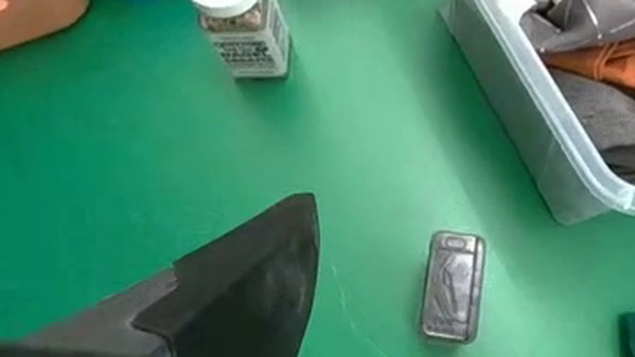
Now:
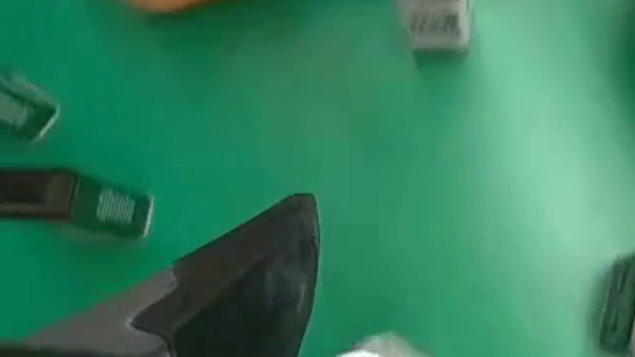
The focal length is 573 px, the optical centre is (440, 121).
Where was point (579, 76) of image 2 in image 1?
[391, 91]
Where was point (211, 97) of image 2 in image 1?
[28, 140]
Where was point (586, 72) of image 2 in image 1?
[397, 88]
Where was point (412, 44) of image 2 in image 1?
[232, 72]
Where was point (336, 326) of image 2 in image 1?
hidden
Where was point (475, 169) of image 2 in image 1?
[299, 185]
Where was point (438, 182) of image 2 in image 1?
[265, 200]
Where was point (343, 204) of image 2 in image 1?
[172, 232]
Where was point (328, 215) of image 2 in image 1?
[156, 244]
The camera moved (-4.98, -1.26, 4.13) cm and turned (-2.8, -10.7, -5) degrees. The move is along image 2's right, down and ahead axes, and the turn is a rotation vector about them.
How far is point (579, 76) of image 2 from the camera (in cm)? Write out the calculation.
Match in image 1: (391, 91)
Lens distortion: small
Without the rotation = (391, 91) rotated by (2.8, 10.7, 5) degrees = (502, 63)
Parallax in x = 502 - 579 = -77 px
Pixels from centre = 502 - 440 = 62 px
Depth = (focal length * move right - pixels from centre * move ahead) / parallax = (573 * (-4.98) - 62 * 4.13) / (-77) = (-2853.54 - 256.06) / (-77) = -3109.6 / (-77) = 40.4 cm
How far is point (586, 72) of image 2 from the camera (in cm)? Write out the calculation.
Match in image 1: (397, 88)
Lens distortion: small
Without the rotation = (397, 88) rotated by (2.8, 10.7, 5) degrees = (509, 61)
Parallax in x = 509 - 586 = -77 px
Pixels from centre = 509 - 440 = 69 px
Depth = (focal length * move right - pixels from centre * move ahead) / parallax = (573 * (-4.98) - 69 * 4.13) / (-77) = (-2853.54 - 284.97) / (-77) = -3138.51 / (-77) = 40.8 cm
